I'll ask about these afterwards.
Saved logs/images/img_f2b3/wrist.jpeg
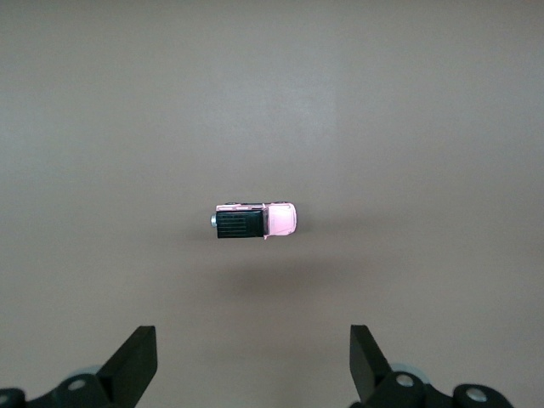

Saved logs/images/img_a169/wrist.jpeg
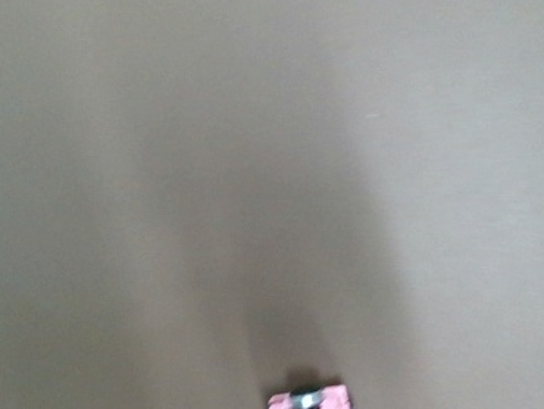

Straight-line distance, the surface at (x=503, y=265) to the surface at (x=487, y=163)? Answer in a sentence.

The surface at (x=487, y=163) lies at a distance from the surface at (x=503, y=265) of about 0.062 m.

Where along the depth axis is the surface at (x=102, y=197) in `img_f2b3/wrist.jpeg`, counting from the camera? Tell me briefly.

The depth of the surface at (x=102, y=197) in `img_f2b3/wrist.jpeg` is 0.541 m.

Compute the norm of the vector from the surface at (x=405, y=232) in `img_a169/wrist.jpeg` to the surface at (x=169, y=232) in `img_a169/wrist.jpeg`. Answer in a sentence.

The straight-line distance between the surface at (x=405, y=232) in `img_a169/wrist.jpeg` and the surface at (x=169, y=232) in `img_a169/wrist.jpeg` is 0.149 m.

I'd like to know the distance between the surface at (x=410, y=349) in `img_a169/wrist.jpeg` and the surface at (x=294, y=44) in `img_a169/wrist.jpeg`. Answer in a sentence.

The Euclidean distance from the surface at (x=410, y=349) in `img_a169/wrist.jpeg` to the surface at (x=294, y=44) in `img_a169/wrist.jpeg` measures 0.200 m.

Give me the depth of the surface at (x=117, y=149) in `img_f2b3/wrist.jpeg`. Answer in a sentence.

The camera sees the surface at (x=117, y=149) in `img_f2b3/wrist.jpeg` at a depth of 0.530 m.

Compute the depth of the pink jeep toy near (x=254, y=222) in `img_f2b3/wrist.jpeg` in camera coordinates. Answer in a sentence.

From where the picture was taken, the pink jeep toy near (x=254, y=222) in `img_f2b3/wrist.jpeg` is about 0.488 m away.

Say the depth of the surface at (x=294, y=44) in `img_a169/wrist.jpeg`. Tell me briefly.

The depth of the surface at (x=294, y=44) in `img_a169/wrist.jpeg` is 0.355 m.

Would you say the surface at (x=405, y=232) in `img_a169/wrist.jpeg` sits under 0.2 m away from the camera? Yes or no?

no

